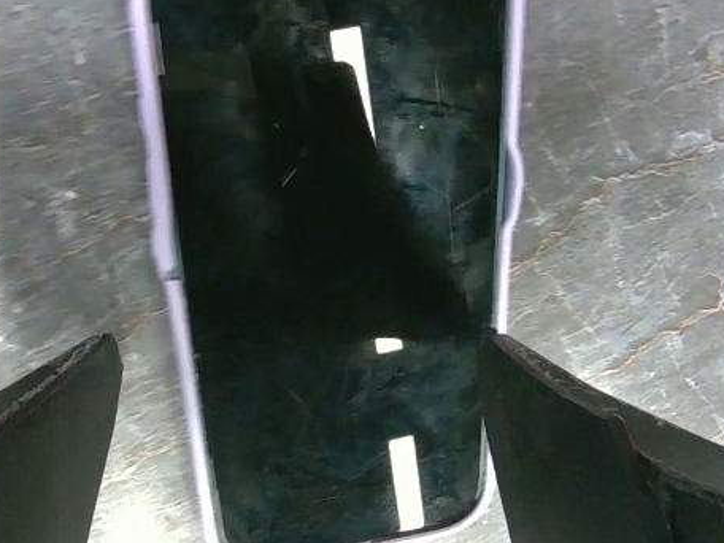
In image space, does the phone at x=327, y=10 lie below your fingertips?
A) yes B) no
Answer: B
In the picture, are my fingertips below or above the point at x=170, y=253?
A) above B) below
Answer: B
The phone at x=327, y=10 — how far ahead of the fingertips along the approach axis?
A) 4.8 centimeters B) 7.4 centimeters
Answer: A
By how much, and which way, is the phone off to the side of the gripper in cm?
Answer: 0.6 centimeters right
